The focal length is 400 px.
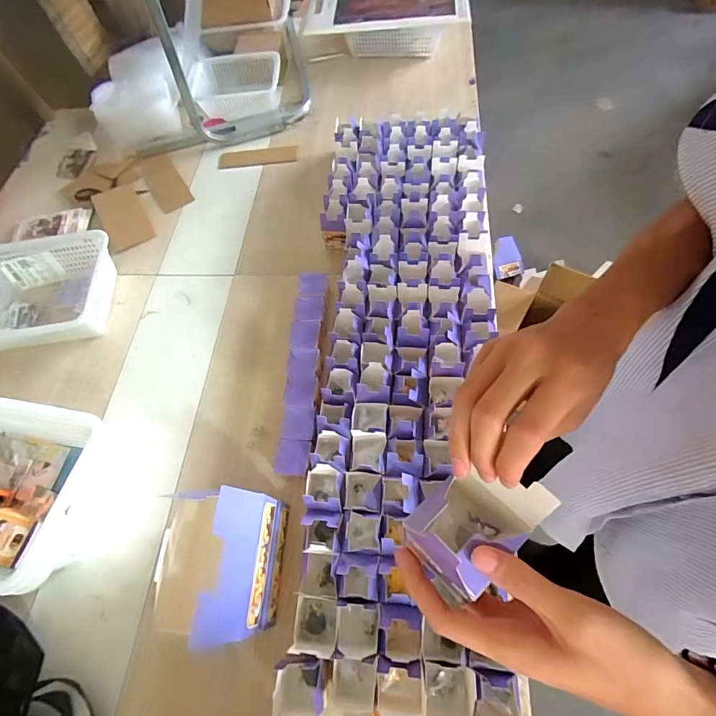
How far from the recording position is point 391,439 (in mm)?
675

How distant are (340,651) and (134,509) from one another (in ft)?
1.415

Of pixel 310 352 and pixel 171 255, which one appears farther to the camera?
pixel 171 255

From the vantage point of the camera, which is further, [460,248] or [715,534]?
[460,248]

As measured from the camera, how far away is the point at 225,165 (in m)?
1.166

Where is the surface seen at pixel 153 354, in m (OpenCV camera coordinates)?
(-0.442, -0.009, 0.864)

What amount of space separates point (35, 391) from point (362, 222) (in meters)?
0.780

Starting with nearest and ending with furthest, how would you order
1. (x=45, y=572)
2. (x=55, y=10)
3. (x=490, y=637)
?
(x=490, y=637)
(x=45, y=572)
(x=55, y=10)

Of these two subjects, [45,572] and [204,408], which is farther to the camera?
[204,408]

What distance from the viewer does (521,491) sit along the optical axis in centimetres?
23.9

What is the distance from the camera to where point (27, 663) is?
0.622 metres

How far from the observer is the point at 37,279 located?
99.7 centimetres

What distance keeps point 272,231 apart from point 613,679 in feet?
3.268

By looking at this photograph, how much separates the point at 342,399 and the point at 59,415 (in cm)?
48.5

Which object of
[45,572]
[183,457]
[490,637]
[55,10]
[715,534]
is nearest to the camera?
[490,637]

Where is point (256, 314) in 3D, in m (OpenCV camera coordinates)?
(-0.233, -0.100, 0.918)

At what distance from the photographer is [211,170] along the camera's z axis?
1.173m

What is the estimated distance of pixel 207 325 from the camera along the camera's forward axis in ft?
3.064

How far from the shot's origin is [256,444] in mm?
767

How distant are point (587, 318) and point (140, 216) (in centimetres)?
116.2

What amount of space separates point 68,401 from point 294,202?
71.4cm

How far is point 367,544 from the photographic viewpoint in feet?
2.076

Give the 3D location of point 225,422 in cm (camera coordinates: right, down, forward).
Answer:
(-26.3, 12.8, 79.3)
